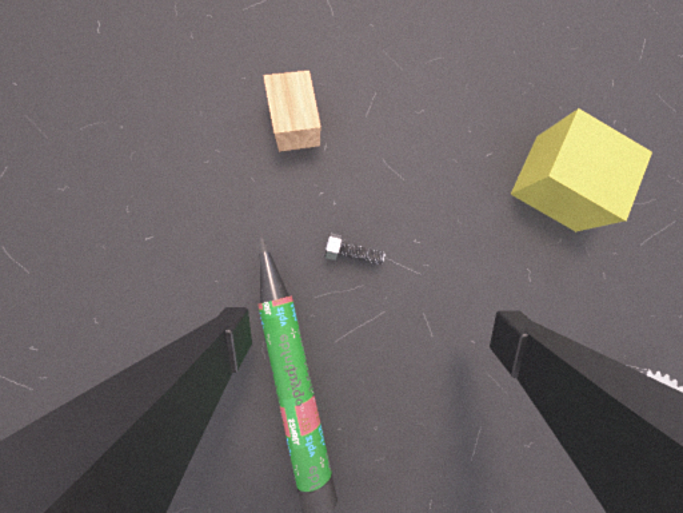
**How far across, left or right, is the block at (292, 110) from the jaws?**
Left 4.0 cm.

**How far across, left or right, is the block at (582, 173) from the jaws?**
Right 11.5 cm.

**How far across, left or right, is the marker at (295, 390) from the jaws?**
Left 3.5 cm.

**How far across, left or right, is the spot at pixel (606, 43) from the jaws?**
Right 17.1 cm.

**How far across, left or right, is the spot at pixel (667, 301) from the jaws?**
Right 19.4 cm.

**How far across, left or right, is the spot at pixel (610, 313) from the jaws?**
Right 15.3 cm.

